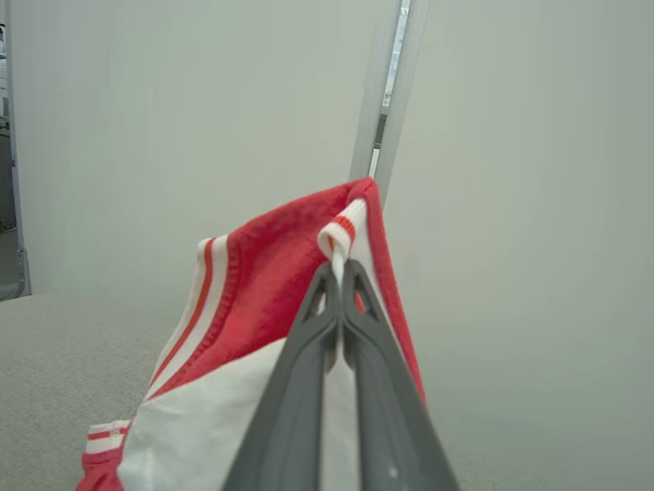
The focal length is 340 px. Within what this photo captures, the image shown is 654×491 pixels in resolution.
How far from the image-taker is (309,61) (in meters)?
0.637

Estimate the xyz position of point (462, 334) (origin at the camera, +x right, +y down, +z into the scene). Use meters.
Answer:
(0.267, 0.175, 0.658)

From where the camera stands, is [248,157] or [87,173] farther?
[87,173]

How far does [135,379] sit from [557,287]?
668mm

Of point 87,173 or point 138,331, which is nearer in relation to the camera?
point 138,331

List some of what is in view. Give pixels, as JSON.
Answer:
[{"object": "garment", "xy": [274, 286]}]

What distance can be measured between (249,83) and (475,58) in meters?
0.427

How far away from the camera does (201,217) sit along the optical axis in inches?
31.01

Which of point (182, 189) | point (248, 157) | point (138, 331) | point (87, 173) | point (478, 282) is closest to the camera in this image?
point (138, 331)

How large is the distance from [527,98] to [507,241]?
0.796 ft

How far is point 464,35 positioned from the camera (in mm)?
554

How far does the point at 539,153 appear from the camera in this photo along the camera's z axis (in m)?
0.558

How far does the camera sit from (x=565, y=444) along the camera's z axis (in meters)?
0.643

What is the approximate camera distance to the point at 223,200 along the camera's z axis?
76.1 cm

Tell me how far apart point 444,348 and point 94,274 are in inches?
36.95

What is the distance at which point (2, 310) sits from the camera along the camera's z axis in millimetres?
464

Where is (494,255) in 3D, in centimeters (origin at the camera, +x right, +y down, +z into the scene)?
(30.7, 1.8, 61.1)

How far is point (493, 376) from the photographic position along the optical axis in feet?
2.157
